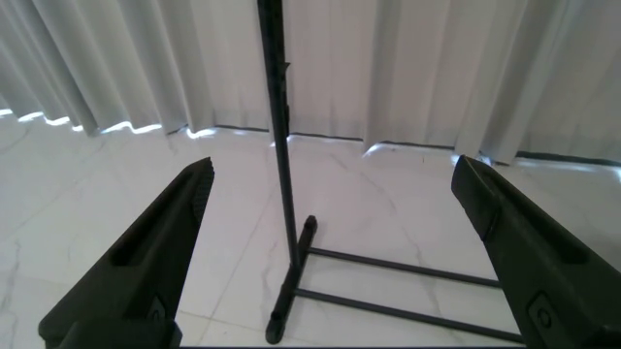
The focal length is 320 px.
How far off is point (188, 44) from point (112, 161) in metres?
0.608

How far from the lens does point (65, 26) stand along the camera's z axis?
4.241 ft

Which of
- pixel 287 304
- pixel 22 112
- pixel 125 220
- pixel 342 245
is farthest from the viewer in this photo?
pixel 22 112

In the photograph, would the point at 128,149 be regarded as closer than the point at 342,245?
No

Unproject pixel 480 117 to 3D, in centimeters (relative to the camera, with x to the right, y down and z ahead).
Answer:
(62.5, -21.0, 115.0)

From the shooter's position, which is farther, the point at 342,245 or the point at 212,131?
the point at 212,131

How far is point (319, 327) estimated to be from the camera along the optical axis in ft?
2.541

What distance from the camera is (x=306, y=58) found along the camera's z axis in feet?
4.079

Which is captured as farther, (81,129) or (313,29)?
(81,129)

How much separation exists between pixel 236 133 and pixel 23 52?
3.284 feet

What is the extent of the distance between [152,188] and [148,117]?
19.19 inches

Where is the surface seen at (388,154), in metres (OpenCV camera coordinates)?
(0.333, -0.087, 1.337)

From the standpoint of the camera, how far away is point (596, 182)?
3.793ft

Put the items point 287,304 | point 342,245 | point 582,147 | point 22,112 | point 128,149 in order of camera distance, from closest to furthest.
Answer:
point 287,304 < point 342,245 < point 582,147 < point 128,149 < point 22,112

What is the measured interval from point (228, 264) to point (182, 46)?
91.3 centimetres

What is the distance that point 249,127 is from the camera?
1.503 meters

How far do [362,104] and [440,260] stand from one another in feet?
2.211

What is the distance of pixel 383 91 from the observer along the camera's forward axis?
4.031 feet

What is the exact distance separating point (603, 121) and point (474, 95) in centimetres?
47.3

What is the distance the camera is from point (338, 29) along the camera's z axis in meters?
1.141

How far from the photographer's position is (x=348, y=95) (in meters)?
1.288

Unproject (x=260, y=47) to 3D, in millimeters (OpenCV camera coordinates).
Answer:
(-187, -484, 1184)

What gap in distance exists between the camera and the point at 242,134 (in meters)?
1.496
